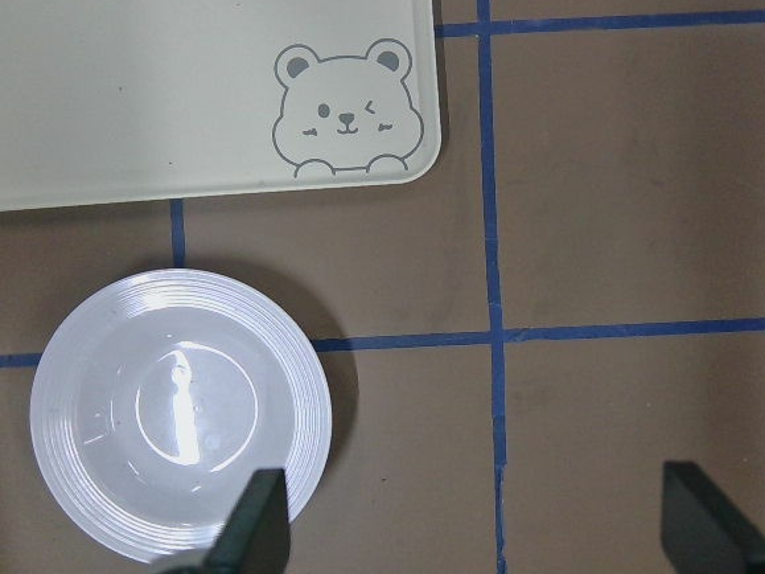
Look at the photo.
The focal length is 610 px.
<question>The plate at (177, 385) — depth, in centimetres? Tell me briefly.</question>
<answer>Somewhere near 47.5 centimetres.</answer>
<question>How far to the left or right of where the gripper is pointing is the plate at (177, 385), in centimetres? Tell me briefly.</question>
<answer>Should be 20.6 centimetres left.</answer>
